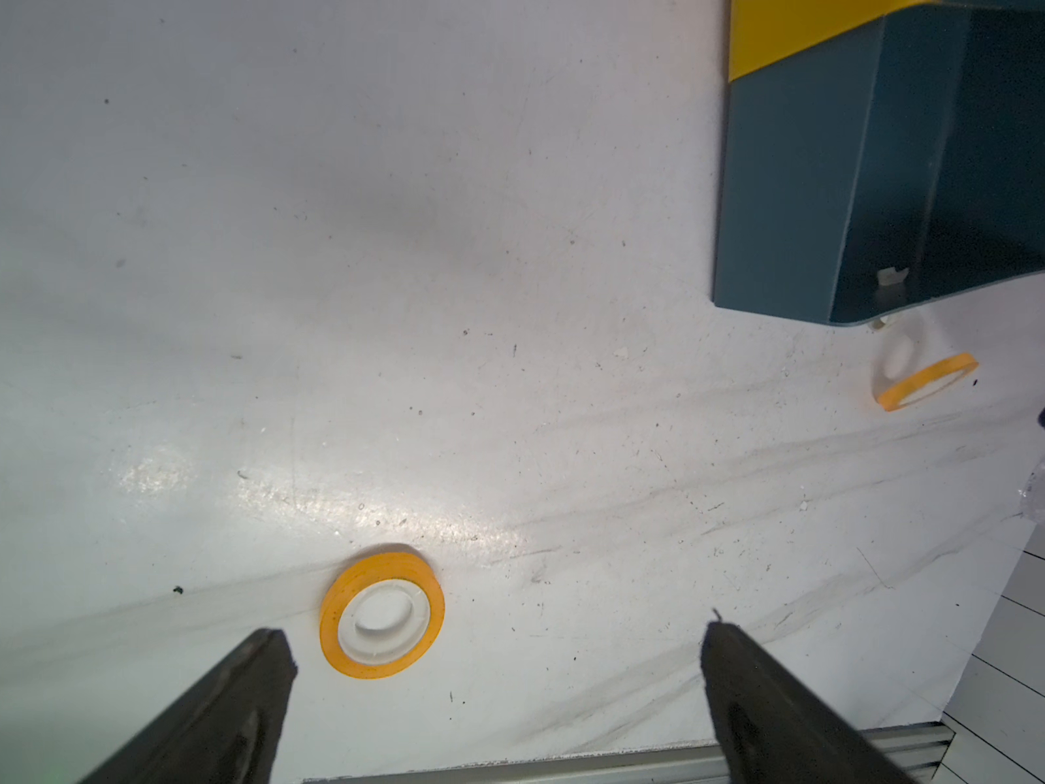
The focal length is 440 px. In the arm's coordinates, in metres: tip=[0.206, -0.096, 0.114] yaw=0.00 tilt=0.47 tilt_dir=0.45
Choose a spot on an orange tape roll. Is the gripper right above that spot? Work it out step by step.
Orange tape roll: pixel (385, 600)
Where the gripper would land: (376, 460)
Error right in the image ≈ 0.000 m
Error up in the image ≈ -0.064 m
Image right, in the arm's axes = (cos(yaw), sin(yaw)) = (cos(0.00), sin(0.00)) = (1.000, 0.000)
Image up, in the arm's axes = (-sin(yaw), cos(yaw)) = (0.000, 1.000)
Move = error right × image right + error up × image up = 0.000 × (1.000, 0.000) + (-0.064) × (0.000, 1.000) = (0.000, -0.064) m
Target = tip + move = (0.206, -0.096) + (0.000, -0.064) = (0.206, -0.160) m
Distance to move = √(0.000² + (-0.064)²) = 0.064 m
Lined up (within 0.02 m)? 0.064 ≥ 0.02, so no
